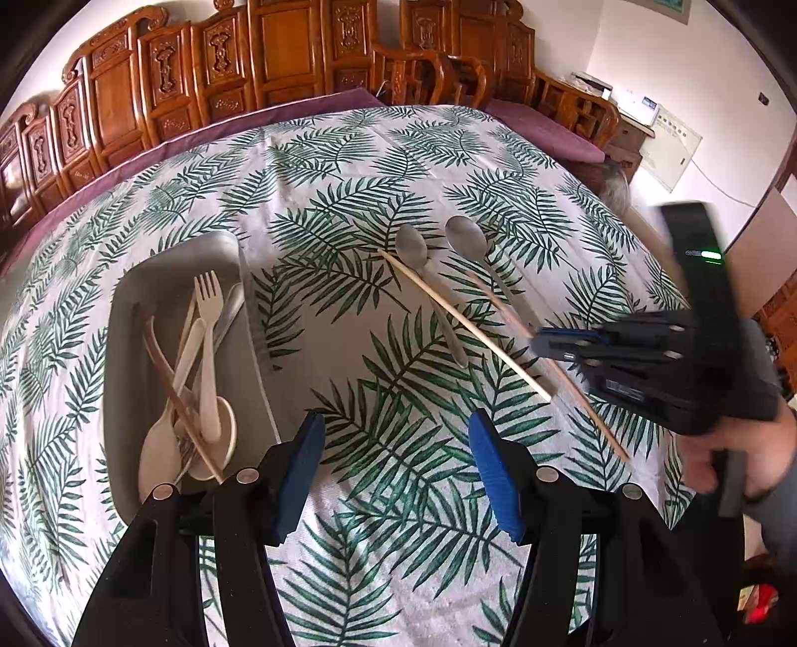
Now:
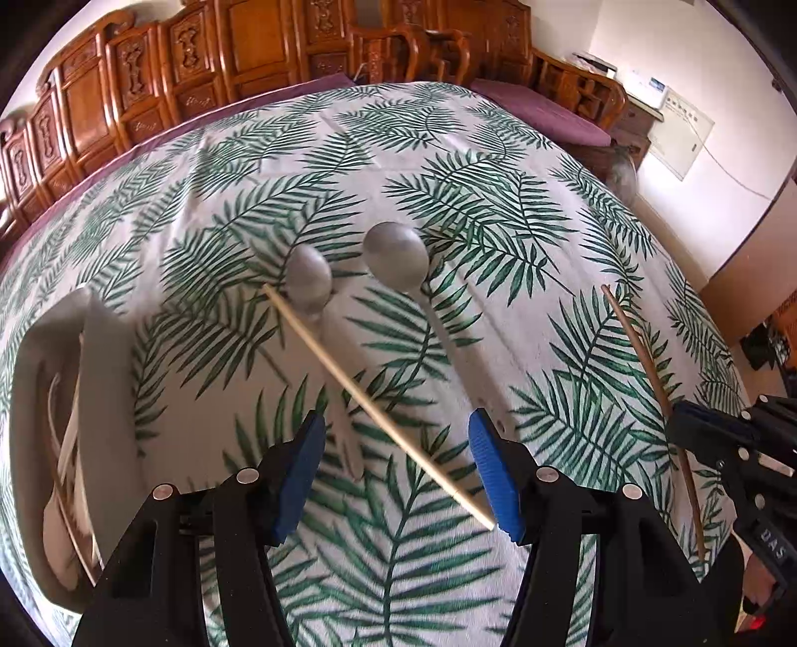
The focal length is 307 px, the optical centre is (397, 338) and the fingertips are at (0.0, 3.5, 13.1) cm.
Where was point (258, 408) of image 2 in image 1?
[389, 327]
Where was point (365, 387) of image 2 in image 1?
[462, 314]
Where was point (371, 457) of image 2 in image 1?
[471, 354]
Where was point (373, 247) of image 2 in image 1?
[455, 230]
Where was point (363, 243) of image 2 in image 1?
[445, 228]
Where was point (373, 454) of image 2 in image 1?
[472, 352]
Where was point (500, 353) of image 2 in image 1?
[537, 300]
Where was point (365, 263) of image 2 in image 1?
[447, 241]
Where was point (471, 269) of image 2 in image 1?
[512, 250]
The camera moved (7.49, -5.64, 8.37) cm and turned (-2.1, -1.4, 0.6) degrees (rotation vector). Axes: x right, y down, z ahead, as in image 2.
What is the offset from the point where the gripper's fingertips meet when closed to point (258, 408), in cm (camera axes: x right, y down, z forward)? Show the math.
Same point in image 1: (389, 327)
Lens distortion: too large to triangulate
Depth by eye ≈ 15.2 cm
Right of the camera ≈ -7.6 cm
Down from the camera ≈ 3.8 cm
Offset = (right, down, depth) - fingertips = (-7.6, 3.8, 15.2) - (0.0, 3.5, 13.1) = (-7.6, 0.3, 2.1) cm
Between the fingers? no
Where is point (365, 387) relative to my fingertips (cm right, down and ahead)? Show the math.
Same point in image 1: (462, 314)
Lens distortion: small
Corrected for the turn = (462, 314) rotated by (2.1, 1.4, -0.6) degrees = (470, 302)
Disparity in x = 470 - 365 = 105 px
Pixels from centre = 470 - 397 = 73 px
Depth = (focal length × move right - pixels from centre × move ahead) / disparity = (307 × 7.49 - 73 × 8.37) / 105 = (2299.43 - 611.01) / 105 = 1688.42 / 105 = 16.1 cm
Right of the camera = (x - centre x) × depth / focal length = (365 - 397) × 16.1 / 307 = -1.7 cm
Down from the camera = (y - centre y) × depth / focal length = (387 - 338) × 16.1 / 307 = 2.6 cm
Offset = (right, down, depth) - fingertips = (-1.7, 2.6, 16.1) - (0.0, 3.5, 13.1) = (-1.7, -0.9, 3.0) cm
Between the fingers? no
